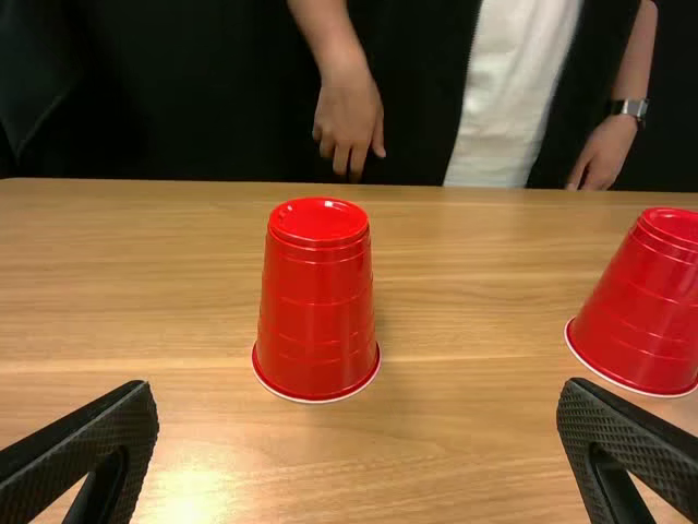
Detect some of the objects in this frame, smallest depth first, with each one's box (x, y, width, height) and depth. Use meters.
1. red plastic cup: [252, 198, 128, 205]; 0.261 m
2. red plastic cup: [565, 209, 133, 188]; 0.289 m
3. silver wristwatch: [610, 98, 39, 30]; 0.626 m

